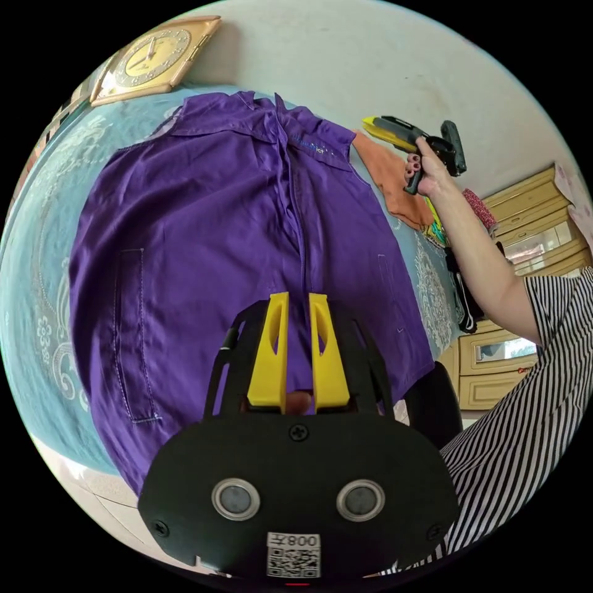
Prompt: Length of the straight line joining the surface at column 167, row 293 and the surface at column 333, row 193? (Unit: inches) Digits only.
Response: 16

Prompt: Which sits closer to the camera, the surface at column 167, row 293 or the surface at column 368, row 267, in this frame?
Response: surface at column 167, row 293

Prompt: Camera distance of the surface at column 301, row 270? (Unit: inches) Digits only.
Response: 10

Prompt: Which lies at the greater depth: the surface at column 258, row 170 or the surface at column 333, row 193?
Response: surface at column 333, row 193

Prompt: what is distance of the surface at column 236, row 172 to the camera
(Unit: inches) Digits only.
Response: 10

